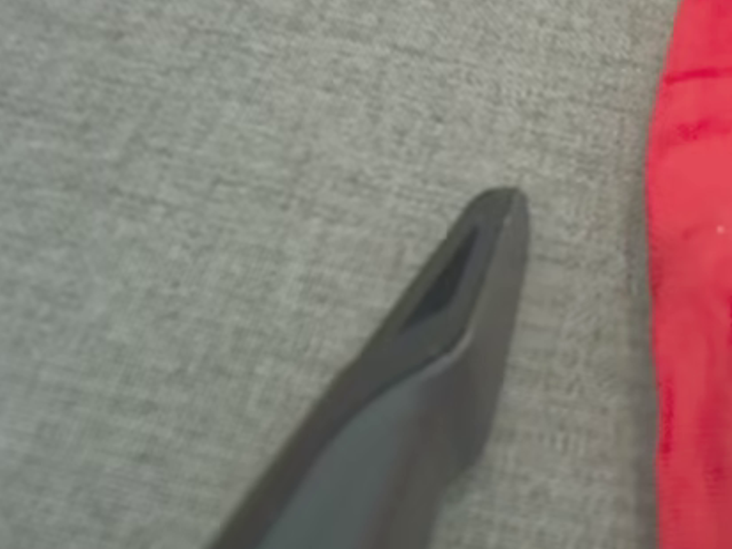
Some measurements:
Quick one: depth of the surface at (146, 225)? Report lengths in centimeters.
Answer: It's roughly 11.0 centimeters from the lens.
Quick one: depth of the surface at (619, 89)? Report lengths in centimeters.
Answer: It's roughly 11.2 centimeters from the lens.
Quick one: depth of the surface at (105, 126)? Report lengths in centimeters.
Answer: It's roughly 11.6 centimeters from the lens.
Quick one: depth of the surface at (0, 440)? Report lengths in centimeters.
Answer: It's roughly 10.2 centimeters from the lens.
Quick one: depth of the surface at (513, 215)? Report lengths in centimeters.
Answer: It's roughly 9.7 centimeters from the lens.
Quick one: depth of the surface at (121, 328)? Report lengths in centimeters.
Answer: It's roughly 10.5 centimeters from the lens.
